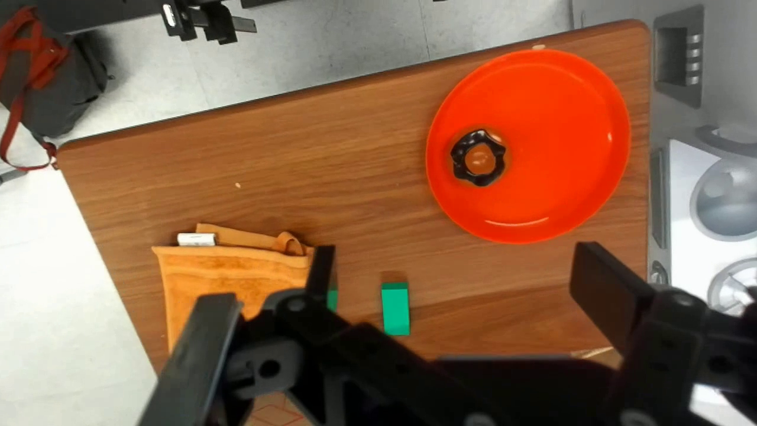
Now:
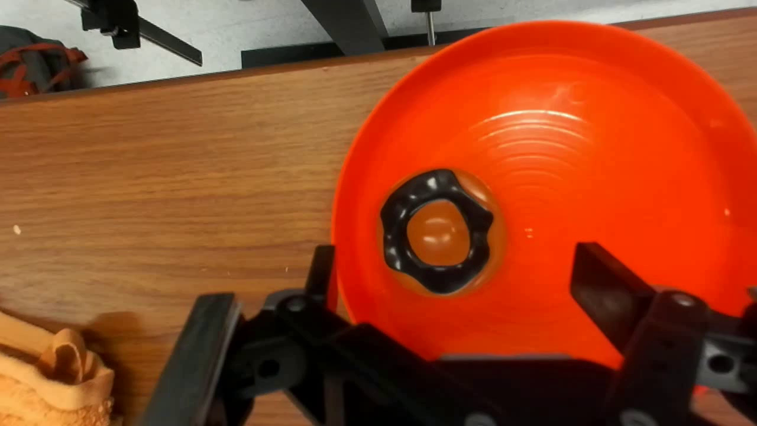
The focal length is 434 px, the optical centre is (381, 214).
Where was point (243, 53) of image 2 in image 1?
out of view
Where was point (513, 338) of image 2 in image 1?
[516, 202]
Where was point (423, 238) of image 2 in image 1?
[473, 162]
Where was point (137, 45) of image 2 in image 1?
[235, 39]
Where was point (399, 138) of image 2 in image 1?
[453, 111]
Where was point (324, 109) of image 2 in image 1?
[410, 98]
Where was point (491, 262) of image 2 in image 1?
[505, 168]
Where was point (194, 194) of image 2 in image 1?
[341, 153]
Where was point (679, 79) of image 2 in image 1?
[590, 73]
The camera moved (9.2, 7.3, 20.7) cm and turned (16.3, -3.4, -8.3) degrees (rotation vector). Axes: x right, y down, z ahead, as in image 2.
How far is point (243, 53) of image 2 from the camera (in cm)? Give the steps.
Match in image 1: out of view, so can't triangulate
Depth by eye ≈ 100.2 cm
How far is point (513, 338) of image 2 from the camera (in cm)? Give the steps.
Match in image 1: (516, 202)
Lens distortion: small
With the camera's turn undone = (516, 202) rotated by (-16.3, 3.4, 8.3) degrees = (542, 352)
Parallax in x = 542 - 513 = 29 px
Pixels from centre = 542 - 381 = 161 px
Depth = (focal length · move right - pixels from centre · move ahead) / parallax = (434 · 9.2 - 161 · 20.7) / 29 = (3992.8 - 3332.7) / 29 = 660.1 / 29 = 22.8 cm
